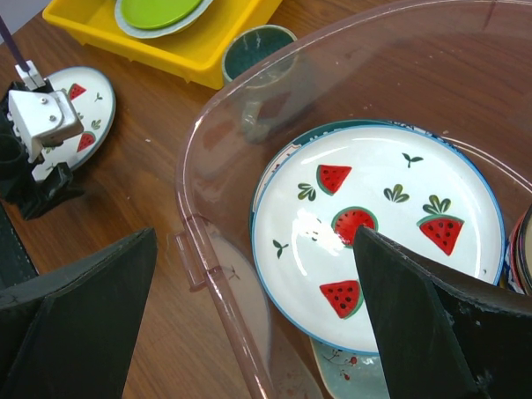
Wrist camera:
range to the pale plate seen at (395, 163) from gripper tips - 22.2 cm.
the plastic bin seen at (439, 63) L/R - Right.
